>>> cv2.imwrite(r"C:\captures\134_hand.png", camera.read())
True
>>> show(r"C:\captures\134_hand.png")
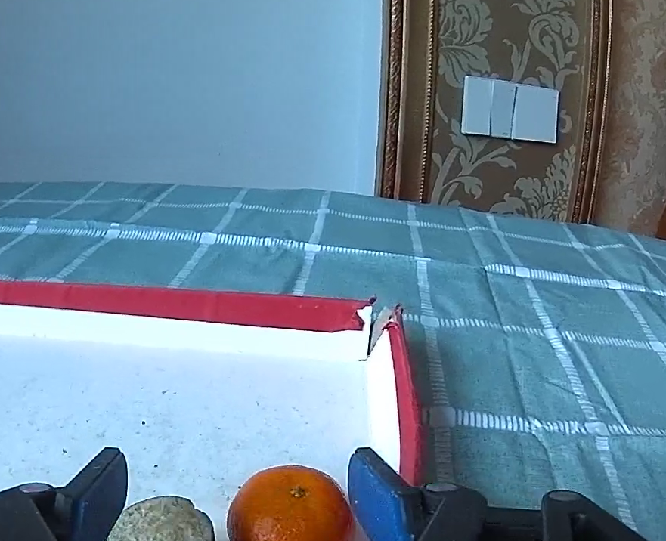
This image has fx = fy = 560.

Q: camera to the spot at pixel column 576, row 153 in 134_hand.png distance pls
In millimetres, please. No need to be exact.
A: Around 886 millimeters.
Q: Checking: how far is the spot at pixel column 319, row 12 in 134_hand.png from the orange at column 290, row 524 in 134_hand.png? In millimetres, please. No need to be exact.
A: Around 780 millimeters.
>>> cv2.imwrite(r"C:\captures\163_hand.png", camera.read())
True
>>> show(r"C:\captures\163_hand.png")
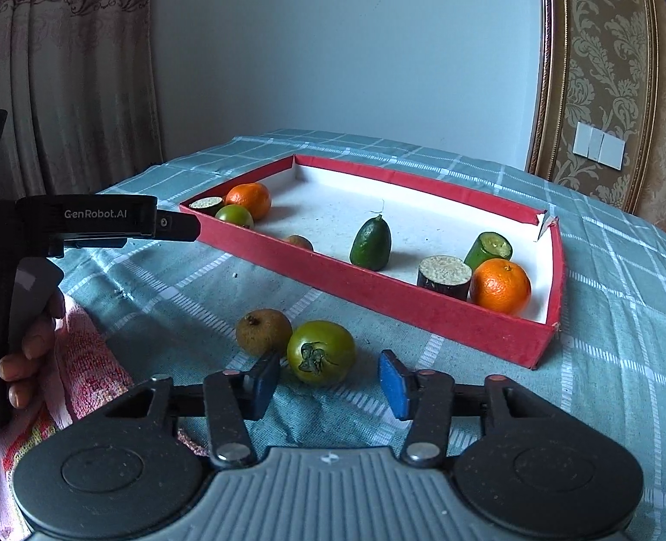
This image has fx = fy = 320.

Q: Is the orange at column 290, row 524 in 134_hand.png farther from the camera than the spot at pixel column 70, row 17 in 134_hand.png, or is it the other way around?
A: The spot at pixel column 70, row 17 in 134_hand.png.
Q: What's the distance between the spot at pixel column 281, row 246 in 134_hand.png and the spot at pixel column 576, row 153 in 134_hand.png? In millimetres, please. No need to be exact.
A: Around 646 millimeters.
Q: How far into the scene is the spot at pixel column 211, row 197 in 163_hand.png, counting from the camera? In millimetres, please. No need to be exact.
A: Around 290 millimeters.
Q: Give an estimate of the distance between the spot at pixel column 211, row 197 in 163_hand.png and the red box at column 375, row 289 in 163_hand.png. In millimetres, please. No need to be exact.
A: Around 191 millimeters.
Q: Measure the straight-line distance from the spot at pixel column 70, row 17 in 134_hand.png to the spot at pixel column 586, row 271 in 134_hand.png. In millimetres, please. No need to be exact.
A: Around 766 millimeters.
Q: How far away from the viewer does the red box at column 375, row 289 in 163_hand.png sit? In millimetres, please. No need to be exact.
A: Around 193 millimeters.
